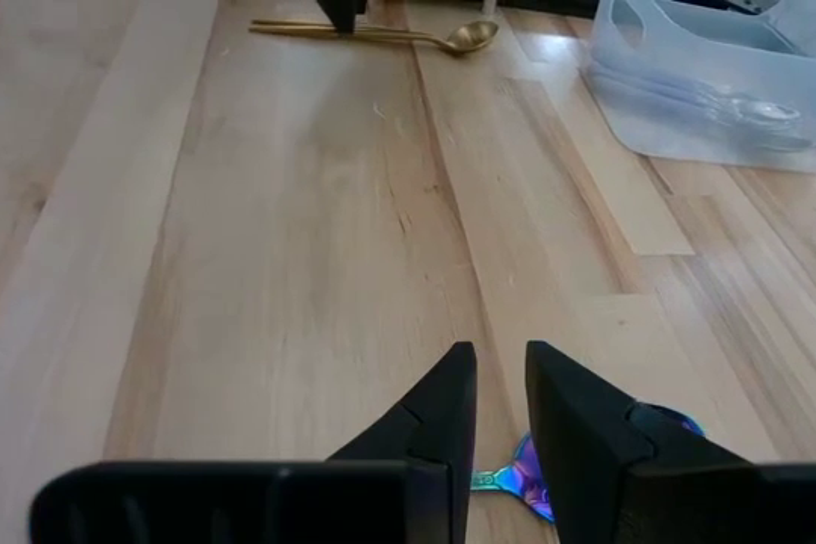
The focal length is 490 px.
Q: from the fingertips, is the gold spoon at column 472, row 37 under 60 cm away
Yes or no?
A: yes
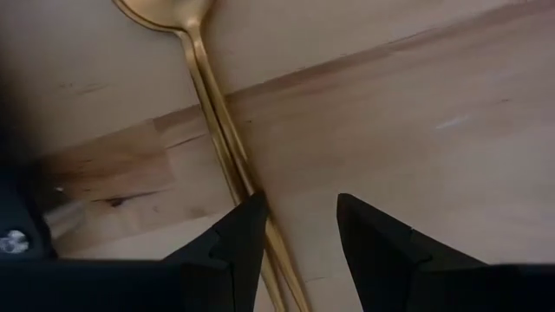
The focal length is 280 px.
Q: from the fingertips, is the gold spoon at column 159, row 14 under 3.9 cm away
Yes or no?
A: no
